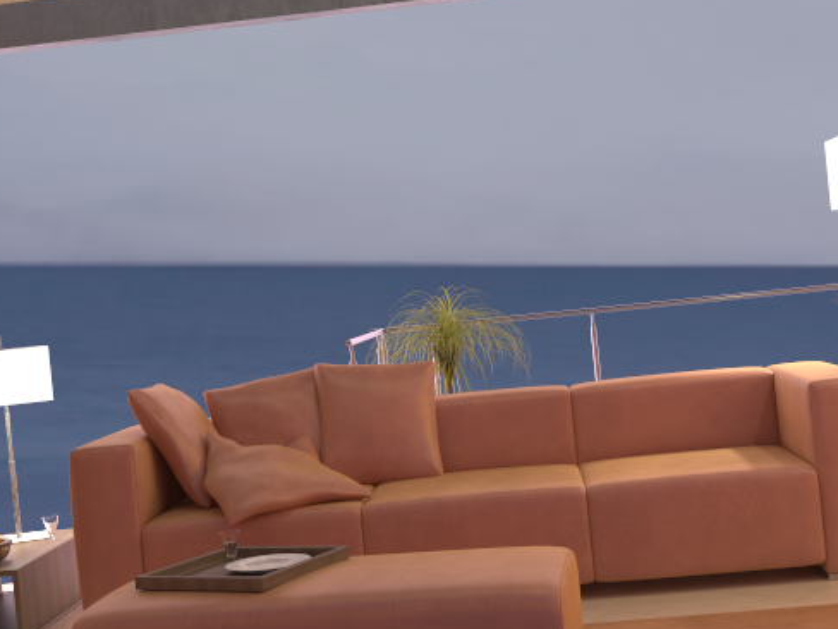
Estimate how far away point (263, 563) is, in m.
4.217
